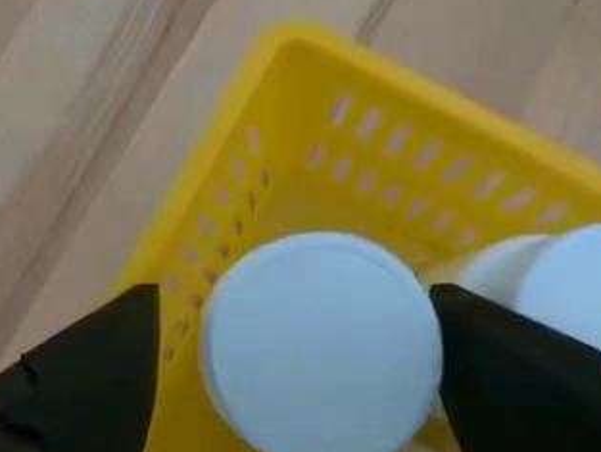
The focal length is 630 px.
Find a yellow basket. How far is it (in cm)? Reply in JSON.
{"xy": [346, 149], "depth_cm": 15.0}
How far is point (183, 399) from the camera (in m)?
0.161
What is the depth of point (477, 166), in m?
0.131
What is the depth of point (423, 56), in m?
0.183
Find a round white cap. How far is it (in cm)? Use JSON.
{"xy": [319, 343], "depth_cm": 9.4}
